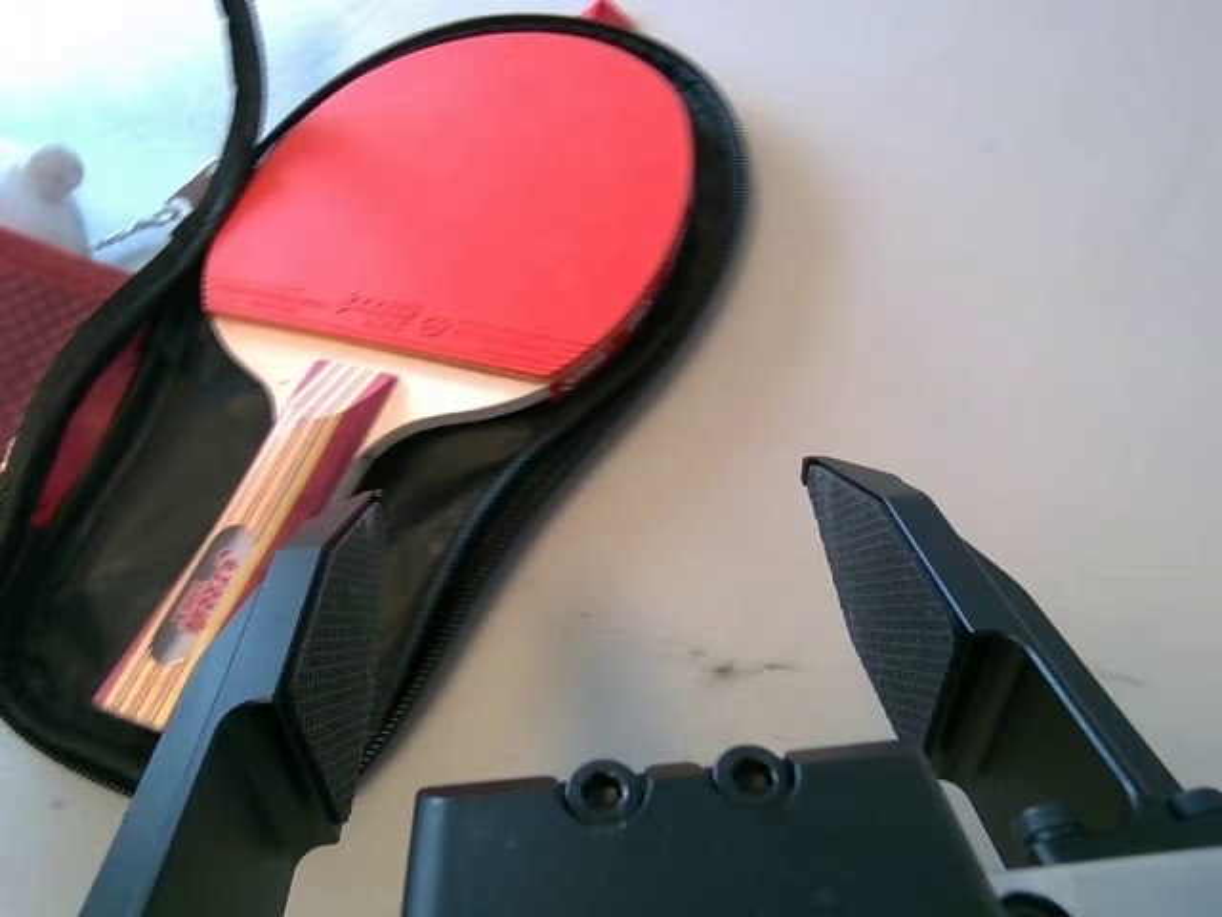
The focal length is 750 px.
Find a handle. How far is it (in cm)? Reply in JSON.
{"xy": [329, 415], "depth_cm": 19.4}
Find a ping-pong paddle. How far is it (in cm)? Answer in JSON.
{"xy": [461, 230], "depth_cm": 22.2}
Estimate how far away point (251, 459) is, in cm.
21.0
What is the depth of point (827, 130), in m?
0.23
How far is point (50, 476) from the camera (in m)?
0.22
